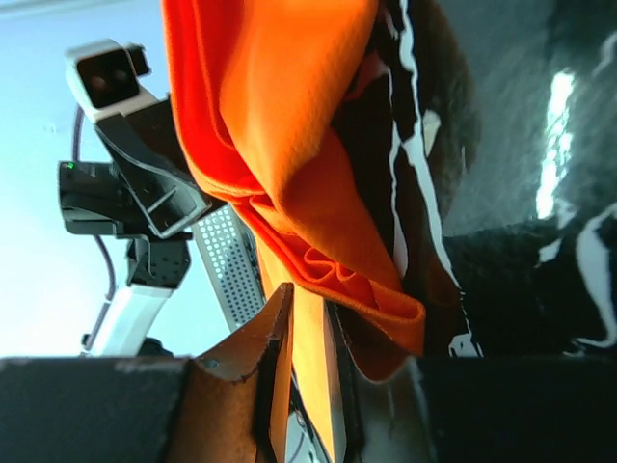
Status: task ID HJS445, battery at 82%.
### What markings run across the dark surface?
Irregular white veins

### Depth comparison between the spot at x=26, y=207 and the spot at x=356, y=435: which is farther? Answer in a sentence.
It's the spot at x=26, y=207.

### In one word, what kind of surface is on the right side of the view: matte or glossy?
Glossy

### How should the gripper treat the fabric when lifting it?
Pinch a fold and lift slowly

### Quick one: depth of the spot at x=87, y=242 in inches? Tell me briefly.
About 32.3 in.

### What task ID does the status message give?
The task ID is HJS445.

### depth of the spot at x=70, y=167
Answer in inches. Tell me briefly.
Maybe 13.7 in.

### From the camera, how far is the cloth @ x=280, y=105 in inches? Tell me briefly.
About 3.2 in.

